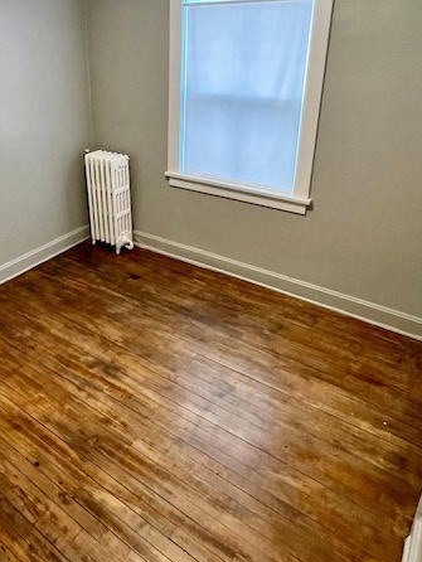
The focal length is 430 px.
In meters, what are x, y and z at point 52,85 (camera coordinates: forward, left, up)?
(2.83, 1.18, 1.46)

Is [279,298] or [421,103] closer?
[421,103]

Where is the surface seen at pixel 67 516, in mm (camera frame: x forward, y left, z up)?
(1768, 565, -861)

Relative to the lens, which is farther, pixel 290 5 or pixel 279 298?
pixel 279 298

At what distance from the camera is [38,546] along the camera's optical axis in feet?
5.47

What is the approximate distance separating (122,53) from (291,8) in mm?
1267

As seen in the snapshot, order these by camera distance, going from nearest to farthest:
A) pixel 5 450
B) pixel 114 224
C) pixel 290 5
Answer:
pixel 5 450
pixel 290 5
pixel 114 224

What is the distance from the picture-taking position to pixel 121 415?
218 cm

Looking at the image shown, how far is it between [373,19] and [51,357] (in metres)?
2.53

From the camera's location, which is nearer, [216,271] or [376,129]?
[376,129]

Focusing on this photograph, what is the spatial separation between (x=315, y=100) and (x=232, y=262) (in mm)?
1294

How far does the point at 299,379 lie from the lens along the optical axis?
2.51m

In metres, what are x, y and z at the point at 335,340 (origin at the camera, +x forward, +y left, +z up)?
(2.81, -0.70, -0.30)

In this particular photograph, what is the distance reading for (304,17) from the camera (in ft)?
7.69

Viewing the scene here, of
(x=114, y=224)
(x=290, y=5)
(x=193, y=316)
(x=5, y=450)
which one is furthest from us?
(x=114, y=224)

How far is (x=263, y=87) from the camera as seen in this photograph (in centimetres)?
263

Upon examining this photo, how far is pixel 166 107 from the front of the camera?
2.95m

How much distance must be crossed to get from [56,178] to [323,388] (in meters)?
2.32

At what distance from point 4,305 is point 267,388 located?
1.74m

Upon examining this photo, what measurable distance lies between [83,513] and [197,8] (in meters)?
2.81

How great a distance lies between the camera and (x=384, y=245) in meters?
2.73

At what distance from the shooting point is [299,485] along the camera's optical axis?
2.02 metres

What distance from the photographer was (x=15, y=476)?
186 cm
